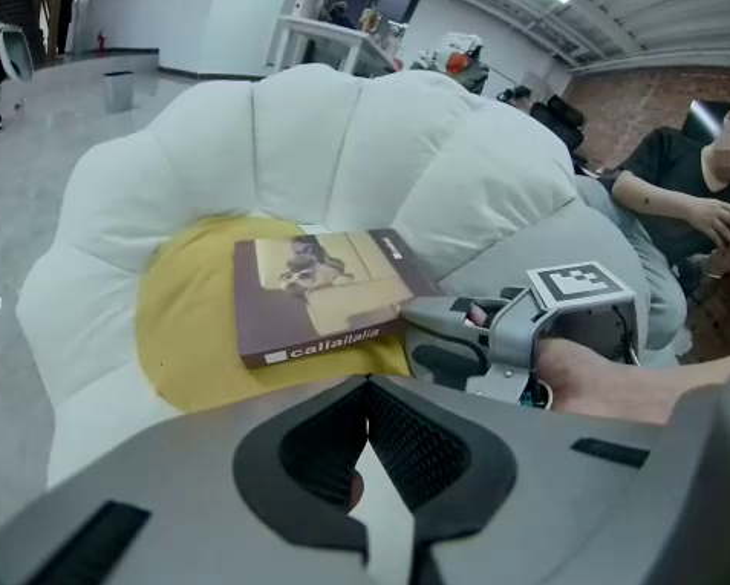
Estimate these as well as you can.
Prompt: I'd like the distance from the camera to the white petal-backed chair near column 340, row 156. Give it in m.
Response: Roughly 0.375 m.

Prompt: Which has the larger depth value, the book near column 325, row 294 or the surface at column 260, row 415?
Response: The book near column 325, row 294 lies farther out.

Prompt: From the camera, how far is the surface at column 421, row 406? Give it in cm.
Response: Approximately 7.9 cm.

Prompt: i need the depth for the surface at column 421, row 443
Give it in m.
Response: That's 0.075 m.

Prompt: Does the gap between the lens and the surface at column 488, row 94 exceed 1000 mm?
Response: yep

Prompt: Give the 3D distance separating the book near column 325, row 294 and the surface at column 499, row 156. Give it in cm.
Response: I get 29.9 cm.

